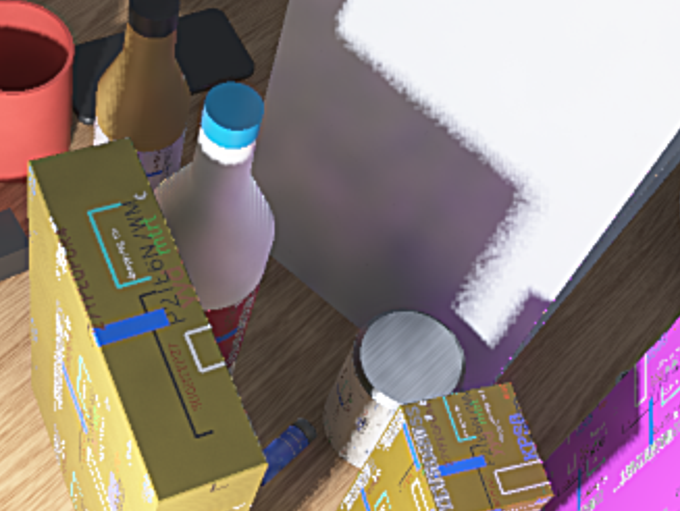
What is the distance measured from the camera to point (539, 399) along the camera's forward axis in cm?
92.9

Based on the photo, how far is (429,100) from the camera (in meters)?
0.709

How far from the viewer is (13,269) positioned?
0.886 meters

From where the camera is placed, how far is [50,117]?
88.1cm

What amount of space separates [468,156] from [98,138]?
26.6 cm

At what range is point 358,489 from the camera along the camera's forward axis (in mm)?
769

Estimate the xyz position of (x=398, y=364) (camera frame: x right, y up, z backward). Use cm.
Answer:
(3.7, -6.9, -79.6)

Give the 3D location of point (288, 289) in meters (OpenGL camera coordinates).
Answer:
(-0.038, -0.025, -0.933)

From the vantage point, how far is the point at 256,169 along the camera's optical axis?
2.883 ft

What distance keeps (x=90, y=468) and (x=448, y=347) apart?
0.239 m

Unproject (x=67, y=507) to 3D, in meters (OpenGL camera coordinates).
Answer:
(-0.175, -0.163, -0.823)

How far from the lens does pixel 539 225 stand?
28.22 inches

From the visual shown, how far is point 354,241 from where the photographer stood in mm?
857

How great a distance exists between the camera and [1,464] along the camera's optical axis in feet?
2.718
